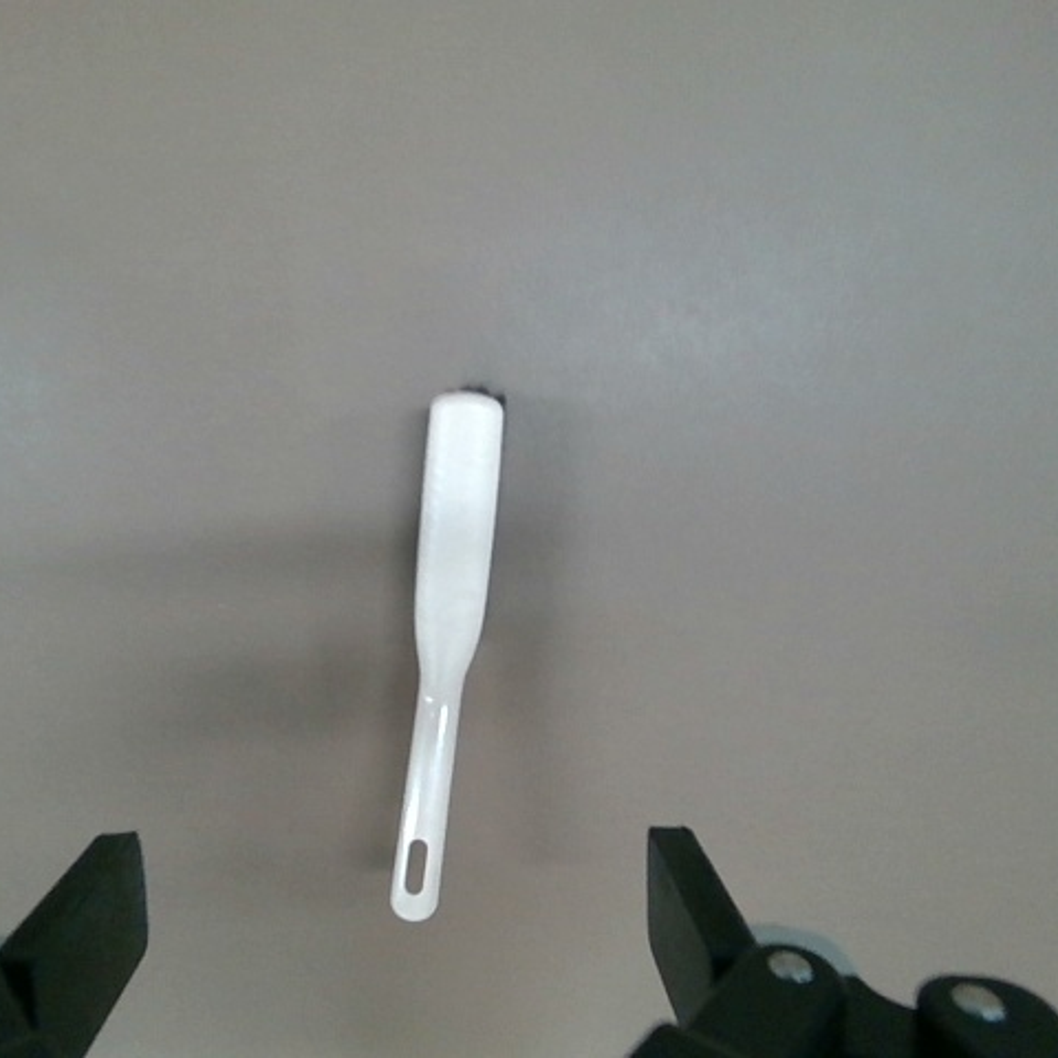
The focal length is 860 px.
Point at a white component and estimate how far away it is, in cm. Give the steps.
Position in the image: (455, 527)
Edge pixels: (421, 919), (469, 392)
Size in pixels = sqrt((469 - 421)^2 + (919 - 392)^2) = 529 px
Actual size ≈ 27.7 cm
Distance = focal length * actual size / size in pixels = 860 * 27.7 / 529 = 45.0 cm
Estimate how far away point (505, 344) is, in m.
0.482
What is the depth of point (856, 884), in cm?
50.8
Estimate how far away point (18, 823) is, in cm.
55.4
